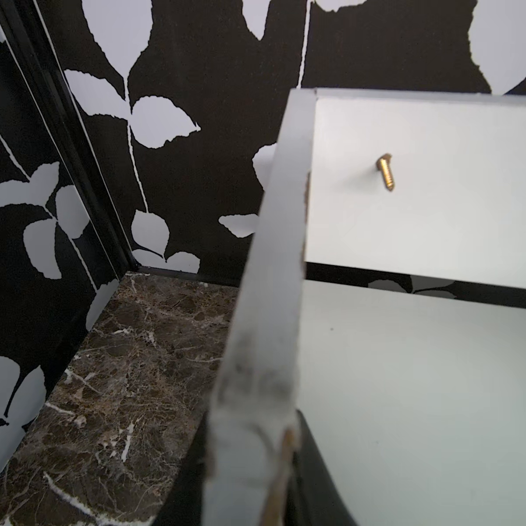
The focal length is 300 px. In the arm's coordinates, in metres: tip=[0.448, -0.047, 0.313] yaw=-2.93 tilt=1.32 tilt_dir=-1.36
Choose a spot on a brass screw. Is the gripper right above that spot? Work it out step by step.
Brass screw: pixel (383, 165)
Where the gripper would land: (252, 421)
Gap right in the picture ≈ 0.053 m
Gap up in the picture ≈ 0.074 m
Picture right, in the arm's axes = (cos(yaw), sin(yaw)) = (cos(-2.93), sin(-2.93)) = (-0.978, -0.210)
Picture up, in the arm's axes = (-sin(yaw), cos(yaw)) = (0.210, -0.978)
Move = gap right × picture right + gap up × picture up = 0.053 × (-0.978, -0.210) + 0.074 × (0.210, -0.978) = (-0.036, -0.084) m
Target = tip + move = (0.448, -0.047) + (-0.036, -0.084) = (0.412, -0.131) m
Distance to move = √((-0.036)² + (-0.084)²) = 0.091 m
Lined up (within 0.02 m)? 0.091 ≥ 0.02, so no
